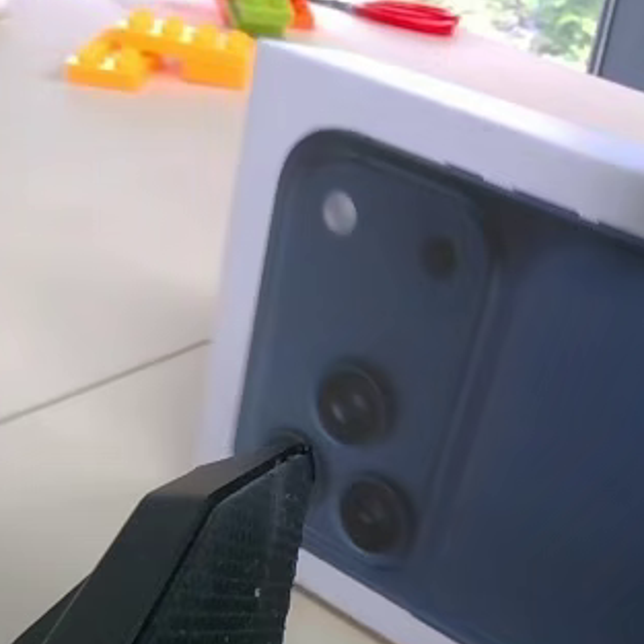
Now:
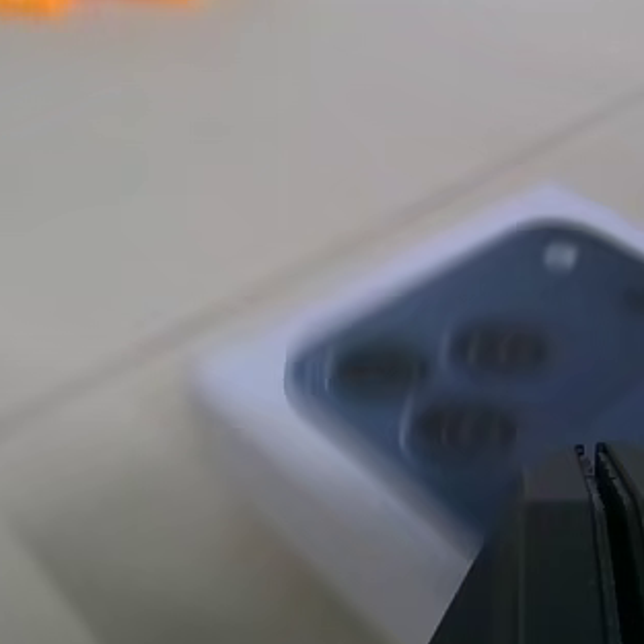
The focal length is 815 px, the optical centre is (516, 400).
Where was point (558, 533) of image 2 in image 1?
on the gripper
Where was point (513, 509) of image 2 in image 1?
on the gripper
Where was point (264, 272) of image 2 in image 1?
hidden
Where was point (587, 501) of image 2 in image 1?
on the gripper
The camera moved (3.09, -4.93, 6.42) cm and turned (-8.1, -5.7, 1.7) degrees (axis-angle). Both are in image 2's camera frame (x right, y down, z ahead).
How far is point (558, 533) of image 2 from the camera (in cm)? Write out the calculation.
In image 1: it moves with the camera, so can't triangulate
Depth by eye ≈ 7.5 cm
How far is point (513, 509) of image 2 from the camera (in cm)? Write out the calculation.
In image 1: it moves with the camera, so can't triangulate
Depth by eye ≈ 8.1 cm
